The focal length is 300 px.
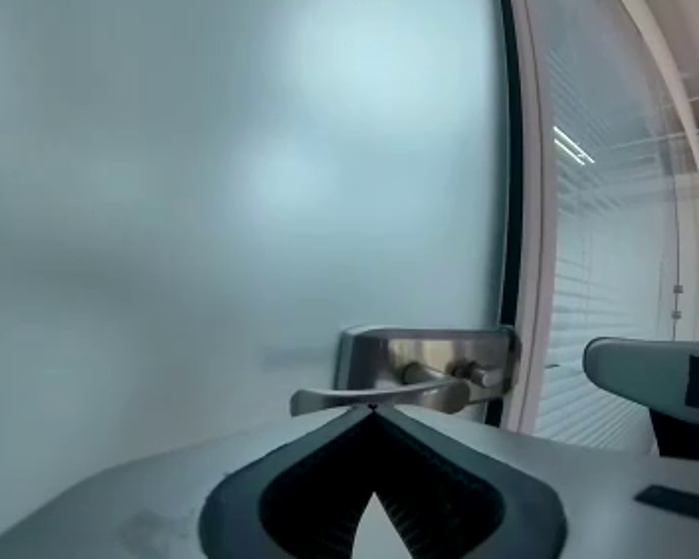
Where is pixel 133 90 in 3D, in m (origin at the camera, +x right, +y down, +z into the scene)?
(-0.140, -0.118, 0.147)

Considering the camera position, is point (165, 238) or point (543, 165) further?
point (543, 165)

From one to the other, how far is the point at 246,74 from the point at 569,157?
42.8 centimetres

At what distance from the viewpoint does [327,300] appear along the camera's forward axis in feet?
0.71

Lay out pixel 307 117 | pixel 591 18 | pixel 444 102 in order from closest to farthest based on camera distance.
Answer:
pixel 307 117 → pixel 444 102 → pixel 591 18

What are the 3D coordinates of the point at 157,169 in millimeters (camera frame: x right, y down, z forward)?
(-119, -66, 160)

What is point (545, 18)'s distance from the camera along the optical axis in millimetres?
341

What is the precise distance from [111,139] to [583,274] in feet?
1.80

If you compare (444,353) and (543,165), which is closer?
(444,353)

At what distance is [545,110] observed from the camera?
0.29 metres

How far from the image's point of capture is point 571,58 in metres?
0.37

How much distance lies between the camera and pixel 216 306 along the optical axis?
0.18 m

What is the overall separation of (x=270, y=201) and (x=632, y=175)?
777mm

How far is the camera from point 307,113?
203mm

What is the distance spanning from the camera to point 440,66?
0.858ft

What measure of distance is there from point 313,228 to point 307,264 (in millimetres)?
26

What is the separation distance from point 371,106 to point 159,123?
0.16m

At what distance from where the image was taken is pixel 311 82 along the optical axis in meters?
0.20

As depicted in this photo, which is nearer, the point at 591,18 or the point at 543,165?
the point at 543,165

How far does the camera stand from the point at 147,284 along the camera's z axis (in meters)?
0.16

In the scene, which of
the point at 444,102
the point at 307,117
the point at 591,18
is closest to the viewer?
the point at 307,117

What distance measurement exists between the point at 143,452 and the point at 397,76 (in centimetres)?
35.7

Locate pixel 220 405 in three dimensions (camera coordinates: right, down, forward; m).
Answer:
(-0.085, 0.083, 0.183)
